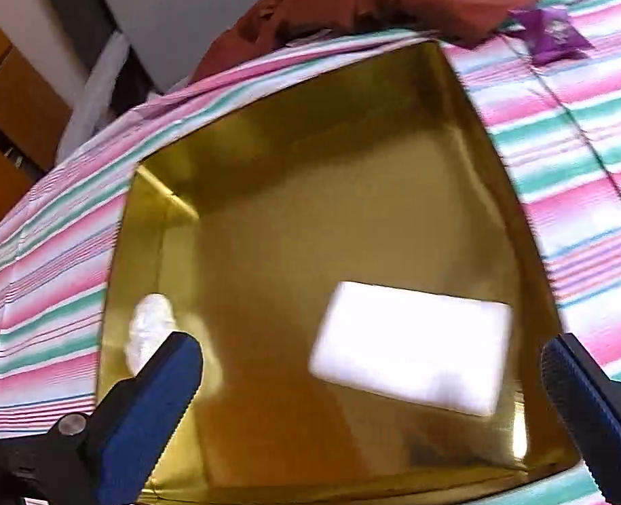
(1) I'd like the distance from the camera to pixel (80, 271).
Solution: Approx. 41.0 cm.
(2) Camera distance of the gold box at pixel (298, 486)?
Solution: Approx. 21.7 cm.
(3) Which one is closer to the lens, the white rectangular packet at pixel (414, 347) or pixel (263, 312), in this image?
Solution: The white rectangular packet at pixel (414, 347).
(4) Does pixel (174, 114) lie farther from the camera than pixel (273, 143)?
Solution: Yep.
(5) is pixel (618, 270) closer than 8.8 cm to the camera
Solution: Nope.
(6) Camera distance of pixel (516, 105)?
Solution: Approx. 26.6 cm.
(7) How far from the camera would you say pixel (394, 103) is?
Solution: Approx. 30.3 cm.
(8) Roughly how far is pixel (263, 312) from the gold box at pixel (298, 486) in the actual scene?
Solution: Approx. 11.7 cm.
